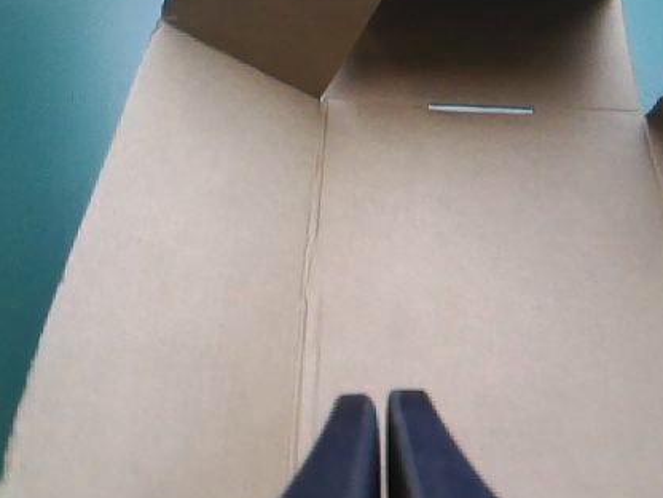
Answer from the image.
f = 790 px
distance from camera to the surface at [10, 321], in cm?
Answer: about 37.9 cm
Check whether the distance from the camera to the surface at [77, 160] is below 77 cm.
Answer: yes
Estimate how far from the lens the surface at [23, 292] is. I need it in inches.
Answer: about 15.5 in
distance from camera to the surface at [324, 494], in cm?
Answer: about 8.7 cm
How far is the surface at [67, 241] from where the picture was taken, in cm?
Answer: about 42.5 cm
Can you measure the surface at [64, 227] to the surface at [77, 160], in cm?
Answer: about 6.7 cm
